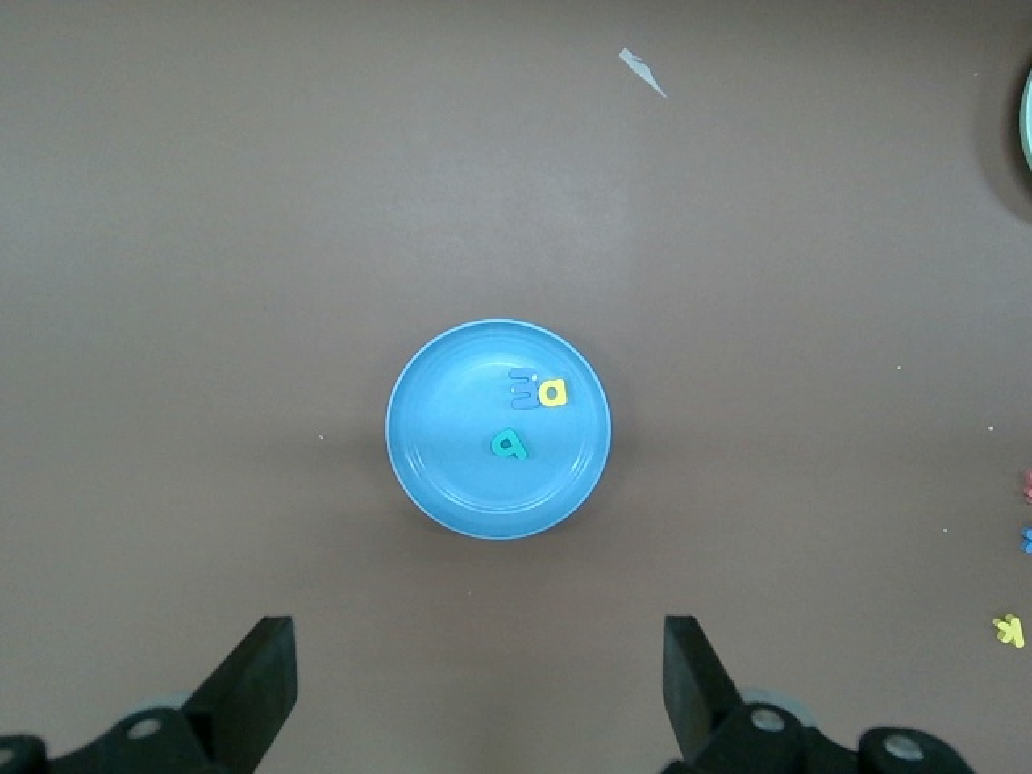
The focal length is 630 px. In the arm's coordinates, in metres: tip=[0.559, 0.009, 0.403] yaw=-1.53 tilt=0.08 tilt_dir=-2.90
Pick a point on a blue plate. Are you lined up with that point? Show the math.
Blue plate: at (500, 428)
Spot straight below the gripper: (502, 389)
Gap right in the image ≈ -0.002 m
Gap up in the image ≈ -0.035 m
Image right, in the arm's axes = (cos(yaw), sin(yaw)) = (cos(-1.53), sin(-1.53)) = (0.041, -0.999)
Image up, in the arm's axes = (-sin(yaw), cos(yaw)) = (0.999, 0.041)
Move = gap right × image right + gap up × image up = -0.002 × (0.041, -0.999) + (-0.035) × (0.999, 0.041) = (-0.035, 0.001) m
New position = tip + move = (0.559, 0.009) + (-0.035, 0.001) = (0.524, 0.010) m
Distance to move = √((-0.035)² + 0.001²) = 0.035 m
Lined up (within 0.02 m)? 0.035 ≥ 0.02, so no
